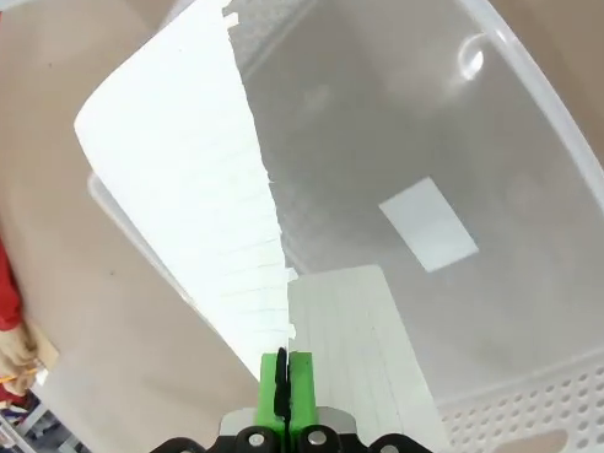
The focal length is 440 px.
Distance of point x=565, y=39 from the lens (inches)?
6.4 in.
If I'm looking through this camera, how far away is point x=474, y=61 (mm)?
186 mm.
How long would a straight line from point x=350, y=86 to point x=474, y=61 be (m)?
0.064 m.
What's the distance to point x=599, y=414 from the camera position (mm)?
192 mm.
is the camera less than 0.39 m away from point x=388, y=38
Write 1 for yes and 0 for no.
1
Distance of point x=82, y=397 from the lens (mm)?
689 mm.
